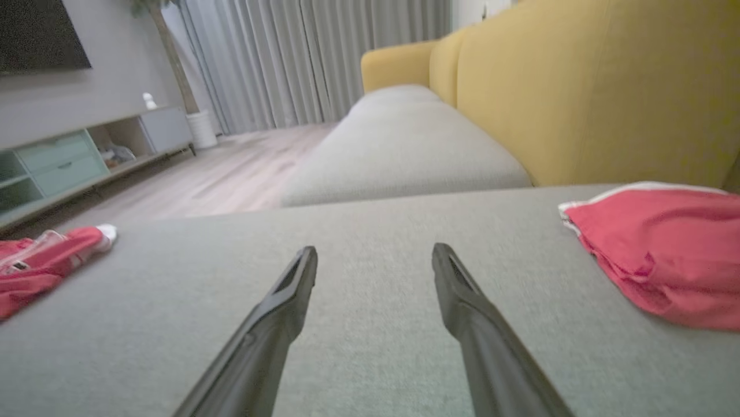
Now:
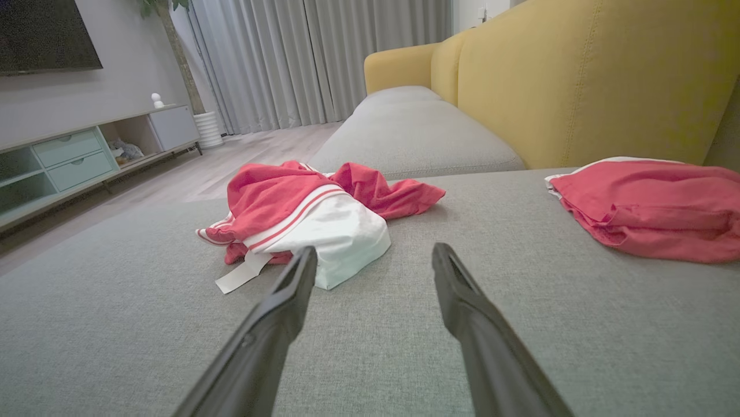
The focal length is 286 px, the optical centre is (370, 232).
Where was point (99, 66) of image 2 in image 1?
[88, 66]
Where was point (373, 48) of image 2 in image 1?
[371, 45]
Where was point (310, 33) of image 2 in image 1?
[306, 30]
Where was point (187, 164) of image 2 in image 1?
[180, 165]
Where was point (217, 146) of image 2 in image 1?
[211, 147]
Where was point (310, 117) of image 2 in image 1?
[306, 116]
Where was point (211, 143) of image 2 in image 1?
[205, 144]
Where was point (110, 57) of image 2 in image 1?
[100, 56]
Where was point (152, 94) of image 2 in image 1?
[144, 94]
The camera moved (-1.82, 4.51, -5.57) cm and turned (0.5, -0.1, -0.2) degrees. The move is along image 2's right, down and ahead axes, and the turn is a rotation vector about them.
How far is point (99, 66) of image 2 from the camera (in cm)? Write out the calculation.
Same point in image 1: (88, 66)
Lens distortion: too large to triangulate
Depth ≈ 212.2 cm
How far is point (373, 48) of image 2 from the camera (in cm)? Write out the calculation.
Same point in image 1: (371, 45)
Lens distortion: small
Without the rotation = (371, 45) rotated by (-0.5, 0.1, 0.2) degrees = (372, 49)
Shift in x = 372 - 373 = -1 px, too small to triangulate
Depth ≈ 327.2 cm
